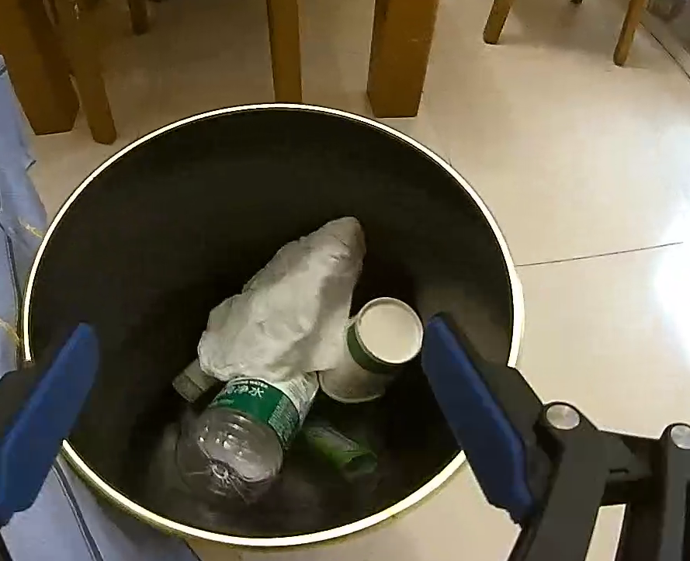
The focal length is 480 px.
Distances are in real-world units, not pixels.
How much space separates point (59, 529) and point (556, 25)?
153.9 centimetres

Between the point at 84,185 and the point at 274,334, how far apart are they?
0.563 feet

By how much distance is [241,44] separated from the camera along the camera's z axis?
3.364 ft

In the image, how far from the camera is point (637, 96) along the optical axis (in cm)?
105.4

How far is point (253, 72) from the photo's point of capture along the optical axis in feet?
3.19

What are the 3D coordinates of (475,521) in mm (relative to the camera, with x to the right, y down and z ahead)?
(184, 326, 568)

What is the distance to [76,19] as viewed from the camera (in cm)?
58.9

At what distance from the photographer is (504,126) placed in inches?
36.88

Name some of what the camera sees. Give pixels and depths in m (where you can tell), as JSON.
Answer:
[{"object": "paper cup", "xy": [370, 353], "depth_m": 0.326}, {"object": "crumpled white wad", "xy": [292, 299], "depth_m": 0.349}, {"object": "clear bottle", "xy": [238, 431]}, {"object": "bin", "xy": [114, 236], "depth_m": 0.265}]

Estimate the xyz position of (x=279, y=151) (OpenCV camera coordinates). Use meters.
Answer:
(-0.041, -0.083, 0.298)

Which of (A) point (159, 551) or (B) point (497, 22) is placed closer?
(A) point (159, 551)

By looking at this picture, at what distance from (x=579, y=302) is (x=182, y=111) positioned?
84.5 centimetres

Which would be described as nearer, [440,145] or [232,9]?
[440,145]

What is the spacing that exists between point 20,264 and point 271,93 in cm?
81.6

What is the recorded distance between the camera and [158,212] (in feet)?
0.95

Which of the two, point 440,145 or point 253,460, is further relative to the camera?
point 440,145

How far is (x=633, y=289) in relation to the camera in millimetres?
760

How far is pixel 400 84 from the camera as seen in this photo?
2.776ft
